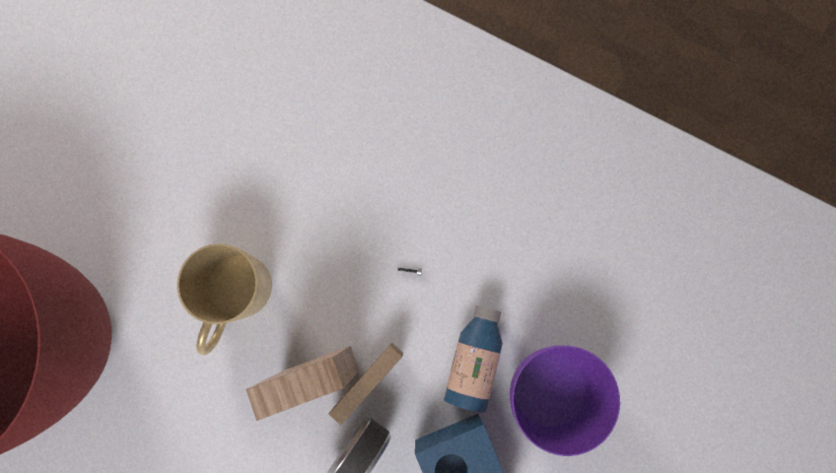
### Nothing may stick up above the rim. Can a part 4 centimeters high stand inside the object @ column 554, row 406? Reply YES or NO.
YES

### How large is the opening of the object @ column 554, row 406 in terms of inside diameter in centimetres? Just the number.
11

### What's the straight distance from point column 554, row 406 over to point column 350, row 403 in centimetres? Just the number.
24

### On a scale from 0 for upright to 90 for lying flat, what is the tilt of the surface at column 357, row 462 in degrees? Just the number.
82

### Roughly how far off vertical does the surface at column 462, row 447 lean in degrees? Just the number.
90

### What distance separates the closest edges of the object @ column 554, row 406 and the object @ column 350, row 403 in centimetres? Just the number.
12

